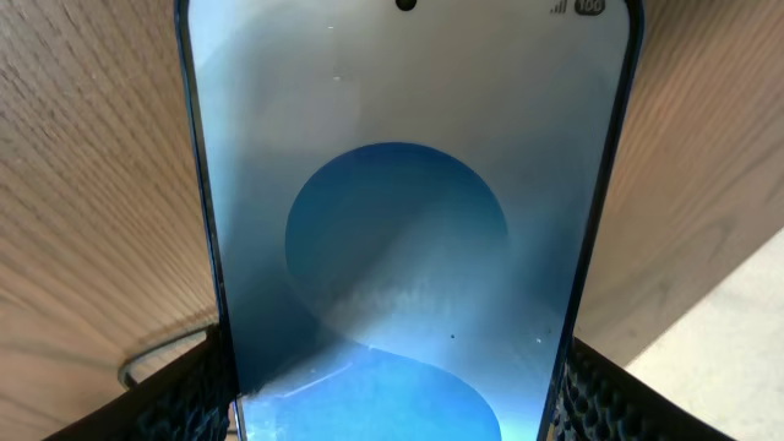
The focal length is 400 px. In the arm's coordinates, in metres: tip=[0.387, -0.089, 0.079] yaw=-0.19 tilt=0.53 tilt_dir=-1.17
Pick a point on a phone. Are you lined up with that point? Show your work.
Phone: pixel (407, 121)
Going straight down, the gripper lands at: (391, 361)
Gap right in the picture: about 0.009 m
Gap up in the picture: about 0.052 m
Picture right, in the arm's axes = (cos(yaw), sin(yaw)) = (cos(-0.19), sin(-0.19)) = (0.982, -0.189)
Picture up, in the arm's axes = (-sin(yaw), cos(yaw)) = (0.189, 0.982)
Move = gap right * picture right + gap up * picture up = 0.009 * (0.982, -0.189) + 0.052 * (0.189, 0.982) = (0.019, 0.049) m
New position = tip + move = (0.387, -0.089) + (0.019, 0.049) = (0.406, -0.040) m
Length of the move = sqrt(0.019^2 + 0.049^2) = 0.053 m
Lined up (within 0.02 m)? 0.053 >= 0.02, so no
